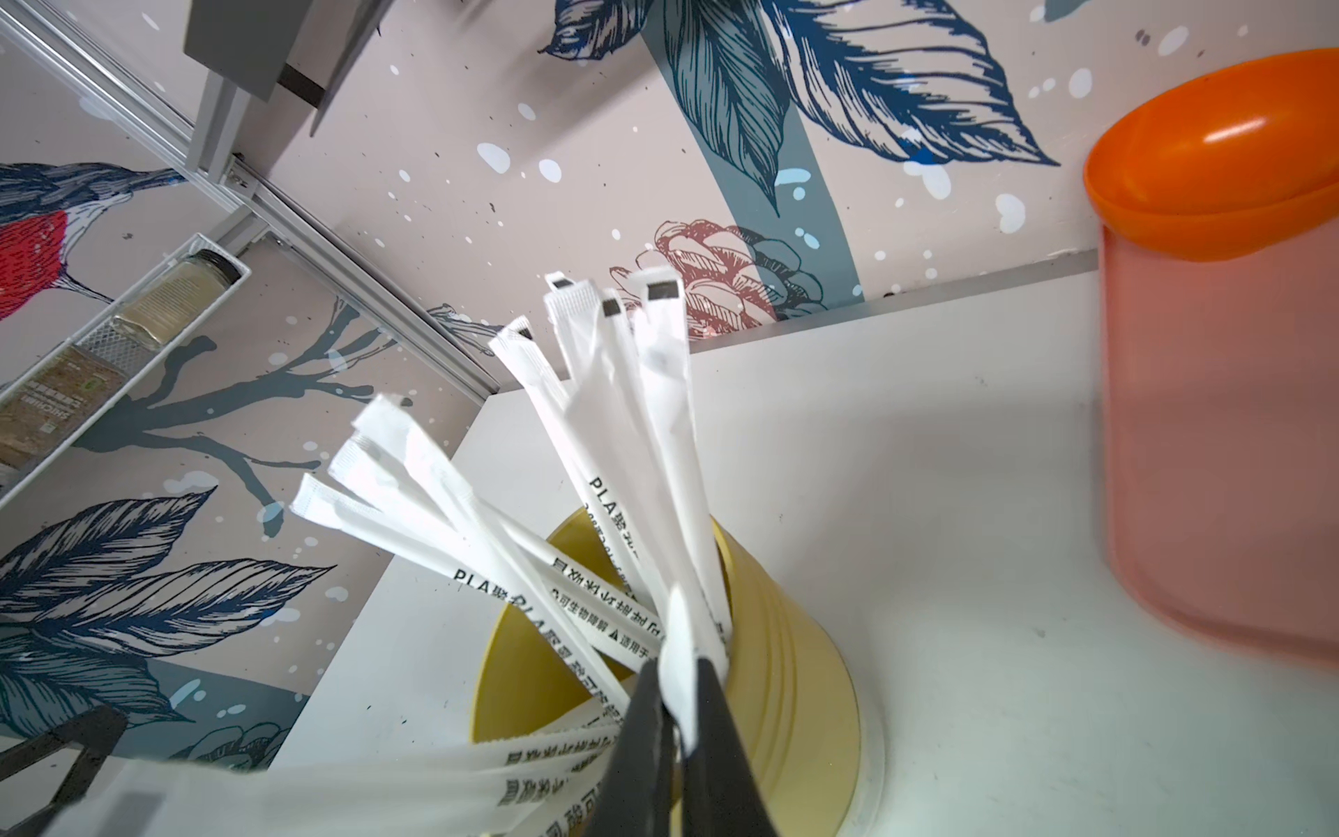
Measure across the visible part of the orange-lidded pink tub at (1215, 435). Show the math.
Real span ≈ 27.8 cm
Opposite edges: (1211, 74), (1211, 637)
Span in pixels = 637 - 74 = 563 px
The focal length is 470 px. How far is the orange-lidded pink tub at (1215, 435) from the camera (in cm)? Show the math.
Depth = focal length × real span / span in pixels = 470 × 27.8 / 563 = 23.2 cm
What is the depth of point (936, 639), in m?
0.238
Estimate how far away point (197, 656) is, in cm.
54.2
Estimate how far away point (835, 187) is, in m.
0.379
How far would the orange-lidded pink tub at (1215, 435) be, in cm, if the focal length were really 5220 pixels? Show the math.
Depth = focal length × real span / span in pixels = 5220 × 27.8 / 563 = 257.8 cm
